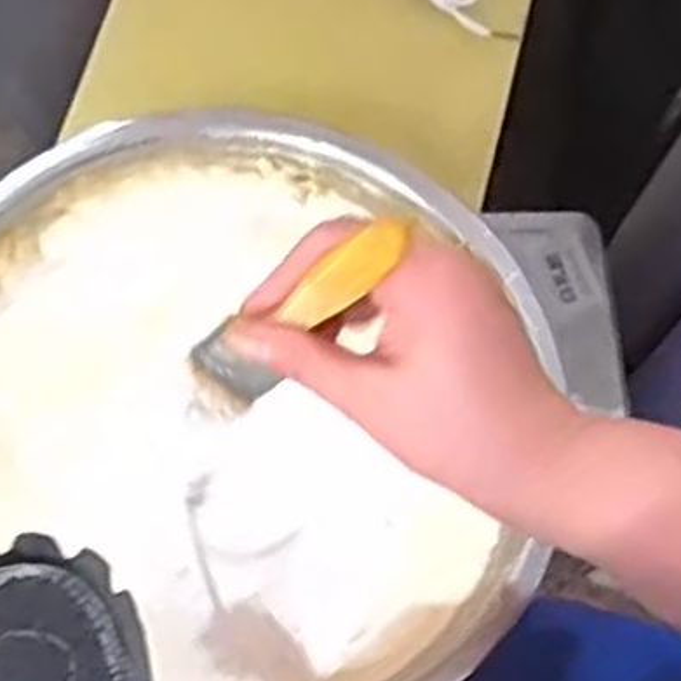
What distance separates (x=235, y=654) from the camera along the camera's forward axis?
0.555 m

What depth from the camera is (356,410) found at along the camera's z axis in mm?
419

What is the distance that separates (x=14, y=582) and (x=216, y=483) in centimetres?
18.8

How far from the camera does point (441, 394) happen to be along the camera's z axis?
40.5 cm

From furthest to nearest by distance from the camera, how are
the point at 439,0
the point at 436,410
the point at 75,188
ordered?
the point at 439,0, the point at 75,188, the point at 436,410

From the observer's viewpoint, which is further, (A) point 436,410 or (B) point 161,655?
(B) point 161,655

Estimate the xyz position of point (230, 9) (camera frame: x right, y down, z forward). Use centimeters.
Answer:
(-7.8, -23.3, 81.6)

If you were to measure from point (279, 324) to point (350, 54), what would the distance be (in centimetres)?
41.9

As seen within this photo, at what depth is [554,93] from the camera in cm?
160.0

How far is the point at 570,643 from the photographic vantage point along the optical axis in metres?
0.639

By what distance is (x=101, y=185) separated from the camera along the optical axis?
0.627 metres

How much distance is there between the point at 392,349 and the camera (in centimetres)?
41.2

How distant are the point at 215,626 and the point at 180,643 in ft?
0.063

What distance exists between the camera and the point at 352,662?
1.839ft

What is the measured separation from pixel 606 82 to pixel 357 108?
0.800 metres

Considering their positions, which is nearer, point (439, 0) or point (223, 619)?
point (223, 619)

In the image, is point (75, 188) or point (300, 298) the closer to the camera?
point (300, 298)

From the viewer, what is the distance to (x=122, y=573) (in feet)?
1.854

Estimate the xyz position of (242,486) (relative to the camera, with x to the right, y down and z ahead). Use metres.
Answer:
(-0.051, 0.077, 0.589)

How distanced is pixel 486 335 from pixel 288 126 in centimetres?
25.9

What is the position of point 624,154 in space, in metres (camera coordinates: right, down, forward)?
(0.365, -0.239, 1.528)

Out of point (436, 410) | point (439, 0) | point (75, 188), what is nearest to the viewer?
point (436, 410)

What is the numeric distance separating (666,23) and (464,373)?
1.111 metres
